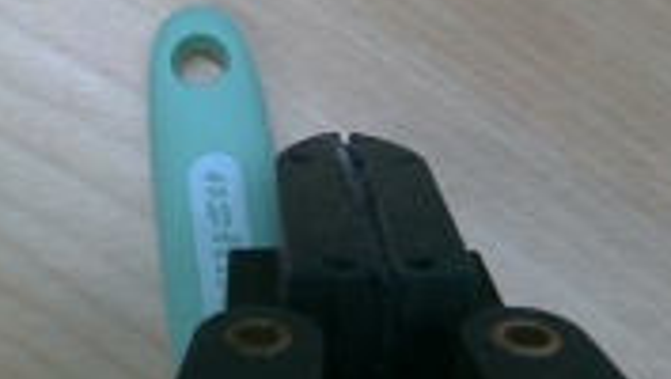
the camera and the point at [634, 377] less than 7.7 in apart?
yes

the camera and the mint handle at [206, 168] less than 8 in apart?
yes

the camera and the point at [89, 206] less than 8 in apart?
yes

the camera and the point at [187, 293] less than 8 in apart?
yes

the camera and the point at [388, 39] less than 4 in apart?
no

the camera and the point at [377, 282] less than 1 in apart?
no

